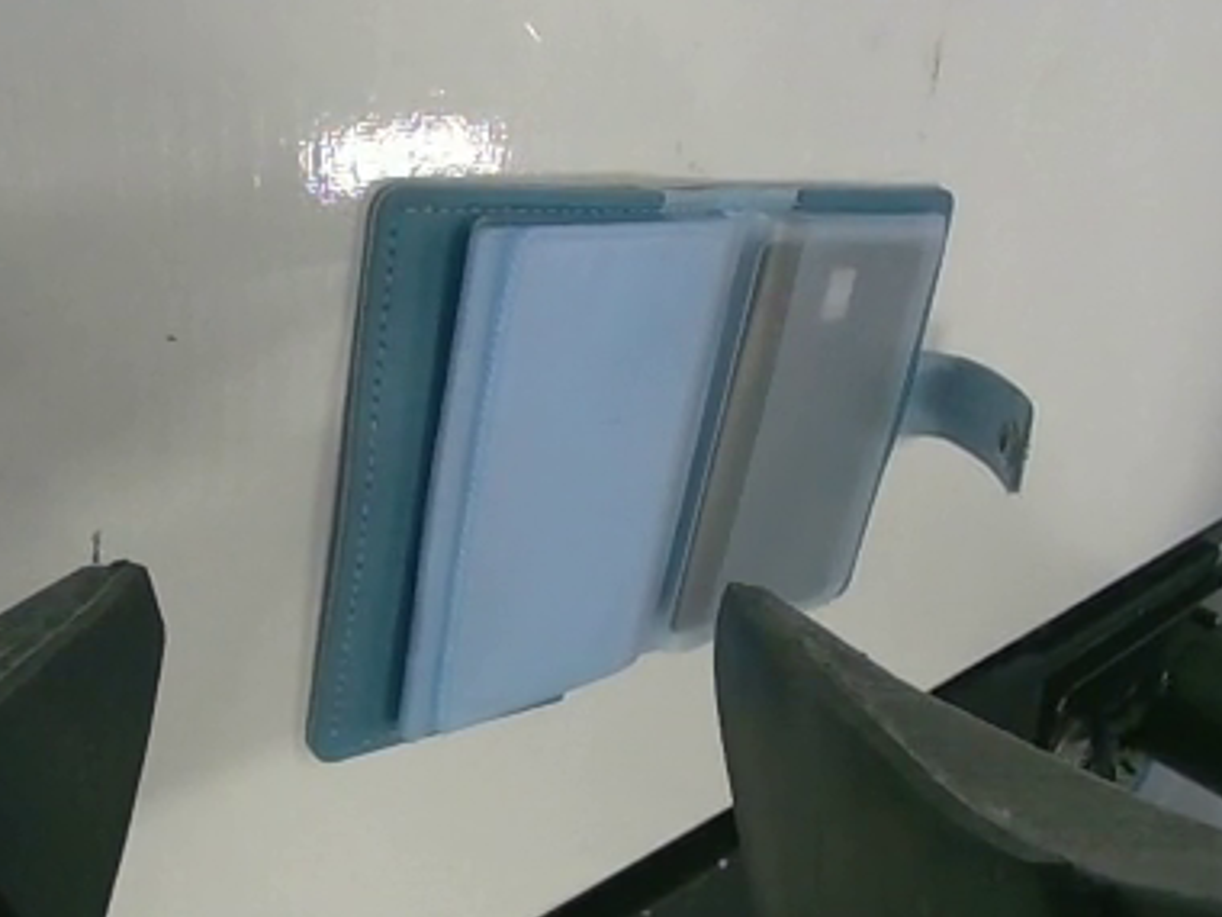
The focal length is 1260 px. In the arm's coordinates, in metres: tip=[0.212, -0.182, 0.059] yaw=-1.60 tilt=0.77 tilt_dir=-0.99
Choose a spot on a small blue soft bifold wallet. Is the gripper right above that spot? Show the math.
Small blue soft bifold wallet: at (631, 400)
Going straight down, the gripper lands at: (221, 438)
Offset right in the image: about 0.076 m
Offset up in the image: about -0.013 m, ignoring height (the point only appears above the landing spot because of the viewpoint)
Image right, in the arm's axes = (cos(yaw), sin(yaw)) = (cos(-1.60), sin(-1.60)) = (-0.029, -1.000)
Image up, in the arm's axes = (-sin(yaw), cos(yaw)) = (1.000, -0.029)
Move = offset right * image right + offset up * image up = 0.076 * (-0.029, -1.000) + (-0.013) * (1.000, -0.029) = (-0.015, -0.076) m
New position = tip + move = (0.212, -0.182) + (-0.015, -0.076) = (0.197, -0.258) m
Distance to move = sqrt((-0.015)^2 + (-0.076)^2) = 0.077 m
Lined up (within 0.02 m)? 0.077 >= 0.02, so no
